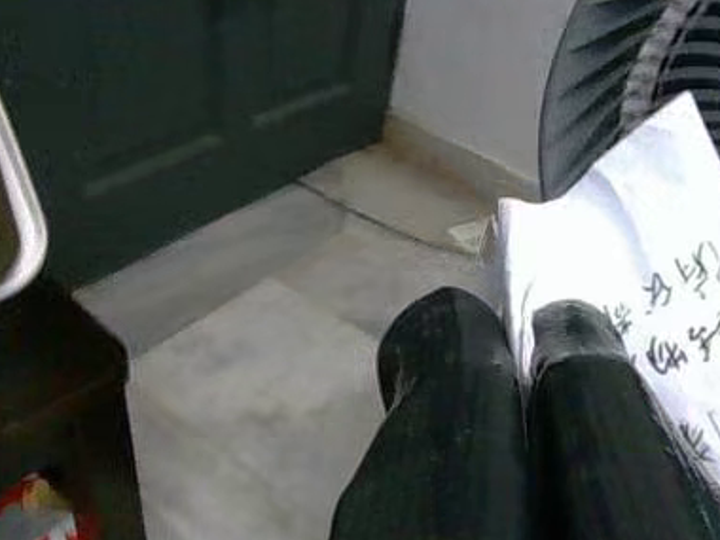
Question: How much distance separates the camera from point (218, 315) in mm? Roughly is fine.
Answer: 1080

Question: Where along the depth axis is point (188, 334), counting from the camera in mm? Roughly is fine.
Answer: 1052

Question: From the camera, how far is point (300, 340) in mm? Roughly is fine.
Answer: 1060

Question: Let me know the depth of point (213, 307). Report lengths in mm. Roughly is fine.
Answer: 1092

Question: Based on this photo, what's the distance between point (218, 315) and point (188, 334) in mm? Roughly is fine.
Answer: 51

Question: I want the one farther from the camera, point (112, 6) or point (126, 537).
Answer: point (112, 6)

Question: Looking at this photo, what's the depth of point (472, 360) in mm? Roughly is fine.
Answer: 79

